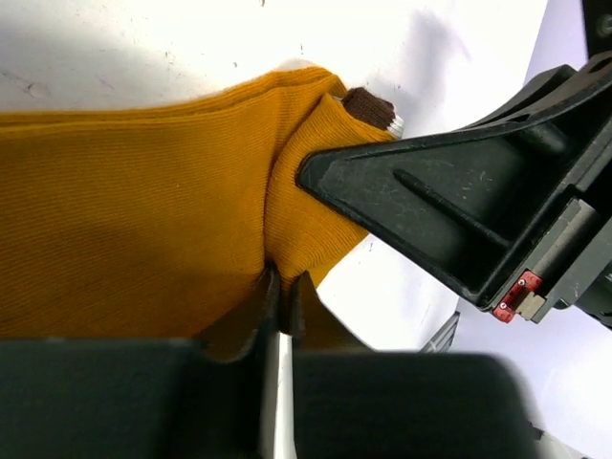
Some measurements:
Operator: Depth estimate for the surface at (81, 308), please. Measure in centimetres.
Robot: 9.8 cm
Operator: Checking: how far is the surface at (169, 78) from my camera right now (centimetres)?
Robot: 10.2 cm
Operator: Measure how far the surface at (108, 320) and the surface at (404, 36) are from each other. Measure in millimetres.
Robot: 203 mm
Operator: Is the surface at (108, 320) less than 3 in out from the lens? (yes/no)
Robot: No
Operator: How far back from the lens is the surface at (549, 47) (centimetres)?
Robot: 59.1 cm
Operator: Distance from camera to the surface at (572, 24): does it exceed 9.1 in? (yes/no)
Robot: Yes
